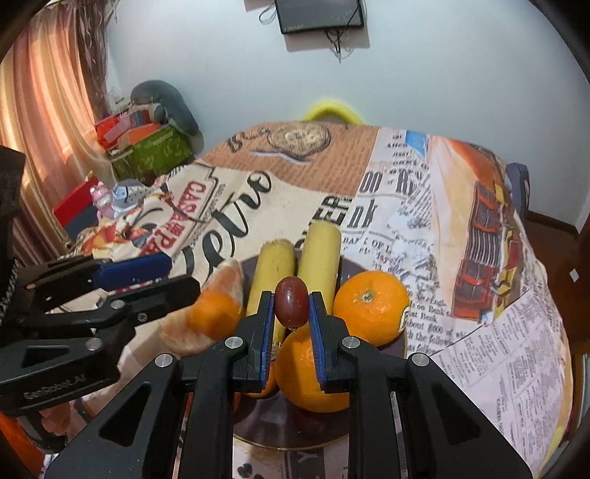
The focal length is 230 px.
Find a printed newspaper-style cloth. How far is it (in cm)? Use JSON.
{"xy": [420, 208], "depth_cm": 26.9}
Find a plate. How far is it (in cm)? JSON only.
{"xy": [269, 423], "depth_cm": 13.2}
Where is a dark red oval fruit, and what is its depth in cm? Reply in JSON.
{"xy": [291, 301], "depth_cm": 11.0}
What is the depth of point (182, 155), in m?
1.395
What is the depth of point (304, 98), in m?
1.037
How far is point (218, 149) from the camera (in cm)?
45.1
